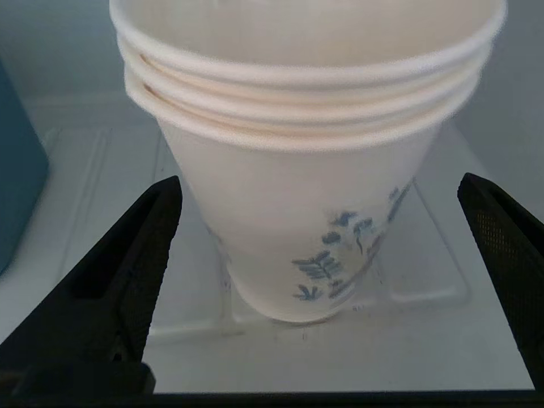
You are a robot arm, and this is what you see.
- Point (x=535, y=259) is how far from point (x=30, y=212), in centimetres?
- 20.7cm.
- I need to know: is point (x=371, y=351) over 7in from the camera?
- No.
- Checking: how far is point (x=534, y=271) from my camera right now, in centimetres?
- 7.8cm.
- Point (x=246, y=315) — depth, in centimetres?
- 14.8cm.
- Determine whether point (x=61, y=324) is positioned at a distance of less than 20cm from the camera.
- Yes.
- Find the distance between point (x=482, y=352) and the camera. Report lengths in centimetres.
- 13.5cm.
